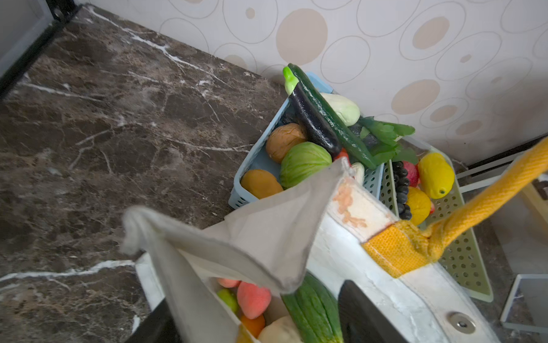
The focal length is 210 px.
What's the spatial distance between point (306, 22) and point (27, 204)?
Options: 498 mm | 160 mm | 282 mm

498 mm

From where this photo was taken, how far away is point (306, 22)?
Options: 677 mm | 410 mm

410 mm

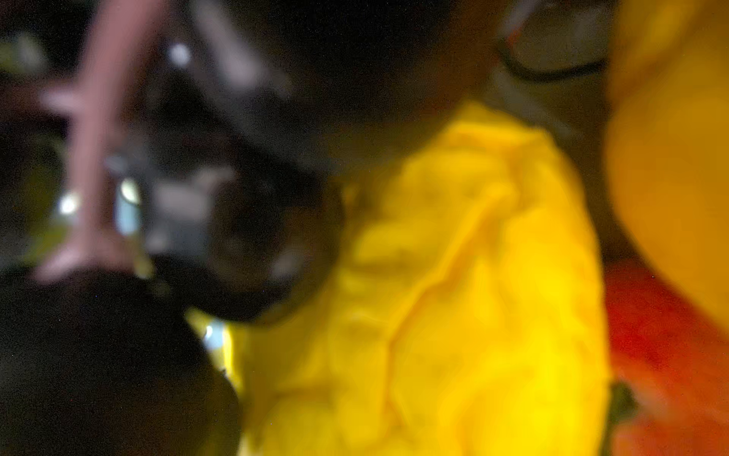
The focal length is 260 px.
What's the spatial distance between point (406, 377) and point (451, 431)?

12 mm.

From where this photo was taken, how far away is point (406, 377)?
Options: 7 mm | 14 mm | 49 mm | 26 mm

49 mm

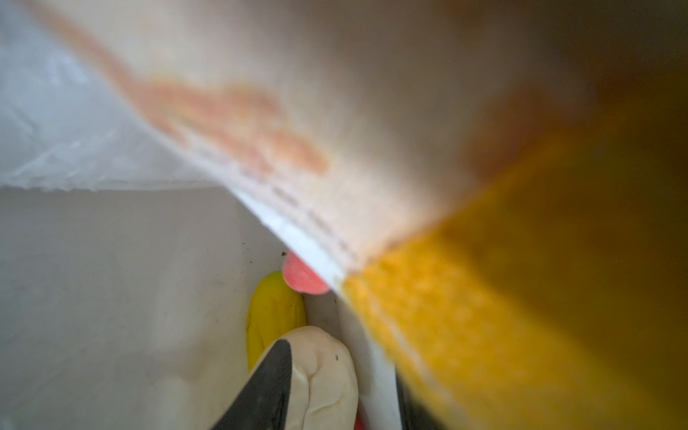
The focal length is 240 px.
What's the spatial distance between point (293, 385) and point (324, 409)?

22 mm.

From where this photo was taken, how far away is point (297, 387)?
Options: 236 mm | 130 mm

130 mm

